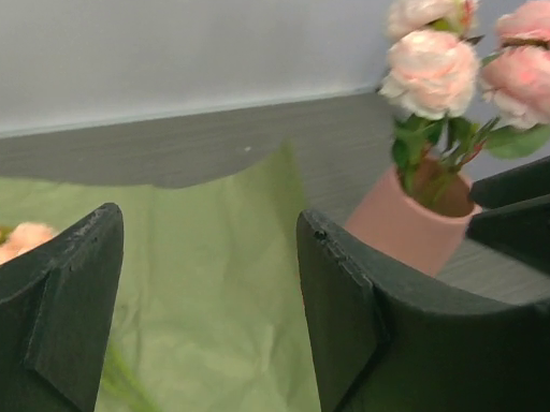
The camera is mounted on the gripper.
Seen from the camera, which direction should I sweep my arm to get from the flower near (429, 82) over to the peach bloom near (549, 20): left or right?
right
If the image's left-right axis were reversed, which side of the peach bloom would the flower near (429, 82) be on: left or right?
right
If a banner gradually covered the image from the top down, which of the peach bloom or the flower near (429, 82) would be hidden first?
the peach bloom
